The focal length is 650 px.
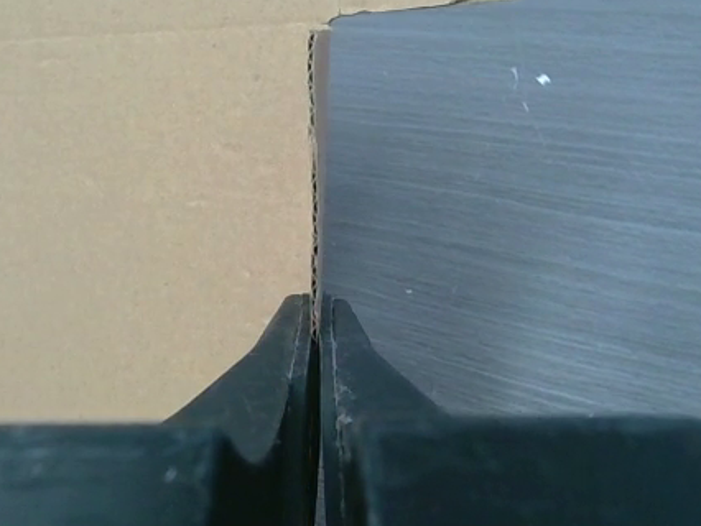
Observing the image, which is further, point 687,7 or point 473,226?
point 687,7

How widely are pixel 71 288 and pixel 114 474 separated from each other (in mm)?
193

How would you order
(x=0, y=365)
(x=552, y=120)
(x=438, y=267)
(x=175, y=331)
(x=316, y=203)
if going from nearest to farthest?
1. (x=316, y=203)
2. (x=175, y=331)
3. (x=0, y=365)
4. (x=438, y=267)
5. (x=552, y=120)

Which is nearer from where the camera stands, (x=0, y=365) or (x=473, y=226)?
(x=0, y=365)

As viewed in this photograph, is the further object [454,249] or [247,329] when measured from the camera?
[454,249]

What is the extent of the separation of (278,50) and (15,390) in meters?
0.147

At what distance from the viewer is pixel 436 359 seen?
314mm

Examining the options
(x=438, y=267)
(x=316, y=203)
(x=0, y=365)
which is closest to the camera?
(x=316, y=203)

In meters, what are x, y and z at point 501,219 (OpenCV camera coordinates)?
(0.080, -0.023, 0.347)

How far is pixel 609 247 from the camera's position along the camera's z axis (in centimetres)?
32.4

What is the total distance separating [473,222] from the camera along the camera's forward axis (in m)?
0.349

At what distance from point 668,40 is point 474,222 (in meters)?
0.170

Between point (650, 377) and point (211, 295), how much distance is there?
0.661ft

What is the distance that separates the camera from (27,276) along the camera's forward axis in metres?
0.214

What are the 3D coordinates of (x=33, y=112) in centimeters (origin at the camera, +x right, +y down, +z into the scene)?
(-10.4, -5.0, 20.5)

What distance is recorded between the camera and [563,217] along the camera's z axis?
33.9 centimetres

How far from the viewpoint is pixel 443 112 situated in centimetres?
39.5

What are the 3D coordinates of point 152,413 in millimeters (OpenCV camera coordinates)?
(-62, 47, 202)

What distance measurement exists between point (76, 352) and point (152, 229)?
5.1 cm

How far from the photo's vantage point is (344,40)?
0.451m

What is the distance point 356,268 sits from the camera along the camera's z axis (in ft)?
1.149

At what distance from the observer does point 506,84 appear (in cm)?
39.6

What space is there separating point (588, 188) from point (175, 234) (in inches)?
9.30
